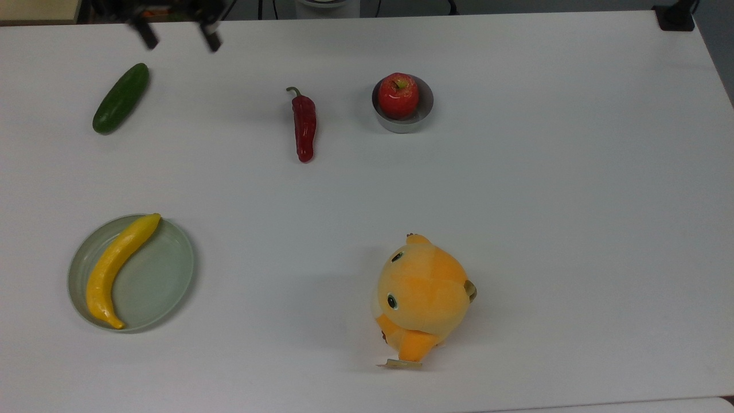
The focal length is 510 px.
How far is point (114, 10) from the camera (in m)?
0.61
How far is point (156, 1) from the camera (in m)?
0.58
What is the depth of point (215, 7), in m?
0.58
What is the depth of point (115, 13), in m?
0.61
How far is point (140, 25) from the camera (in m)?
0.62
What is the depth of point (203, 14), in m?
0.58
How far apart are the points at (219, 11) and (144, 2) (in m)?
0.09
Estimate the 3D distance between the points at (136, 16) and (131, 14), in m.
0.006
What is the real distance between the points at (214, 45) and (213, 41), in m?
0.006
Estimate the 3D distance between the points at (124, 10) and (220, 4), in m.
0.13
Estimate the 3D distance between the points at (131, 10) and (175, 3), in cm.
6.8
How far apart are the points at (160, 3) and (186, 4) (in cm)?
3.4
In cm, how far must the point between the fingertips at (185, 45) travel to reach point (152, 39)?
4.4
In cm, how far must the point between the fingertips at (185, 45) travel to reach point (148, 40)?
4.6
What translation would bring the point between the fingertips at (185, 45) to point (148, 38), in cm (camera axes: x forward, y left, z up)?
-0.2, 4.5, 0.9
